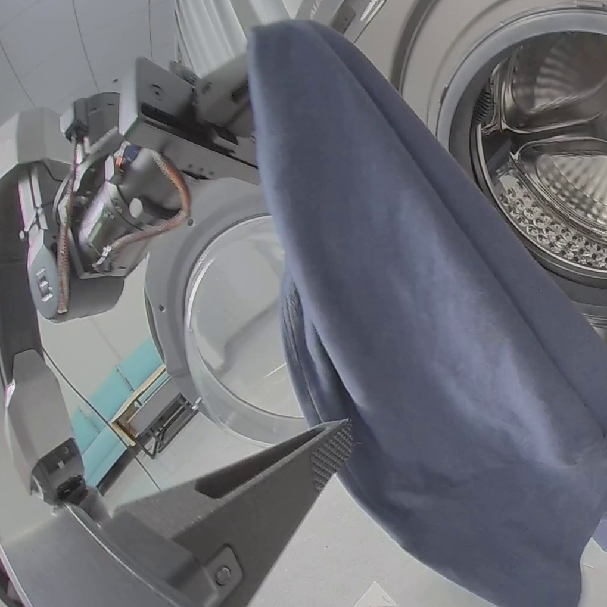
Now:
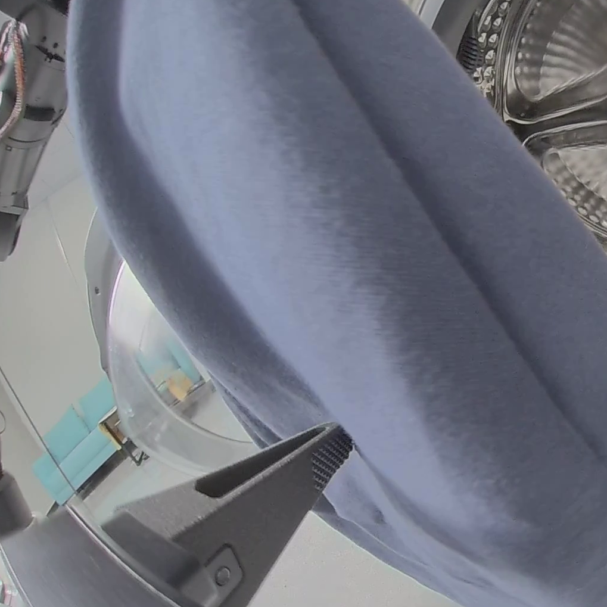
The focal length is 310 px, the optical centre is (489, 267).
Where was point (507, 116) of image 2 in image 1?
[506, 128]
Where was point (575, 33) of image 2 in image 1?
[564, 58]
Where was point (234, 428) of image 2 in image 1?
[296, 409]
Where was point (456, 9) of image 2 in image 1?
[478, 81]
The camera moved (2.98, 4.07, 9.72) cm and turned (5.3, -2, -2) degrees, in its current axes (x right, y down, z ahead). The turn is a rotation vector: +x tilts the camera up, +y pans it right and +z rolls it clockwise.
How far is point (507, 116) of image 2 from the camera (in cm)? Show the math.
Match in image 1: (506, 128)
Lens distortion: too large to triangulate
Depth by eye ~ 52.2 cm
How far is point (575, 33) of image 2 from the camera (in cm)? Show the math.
Match in image 1: (564, 58)
Lens distortion: too large to triangulate
Depth by eye ~ 37.7 cm
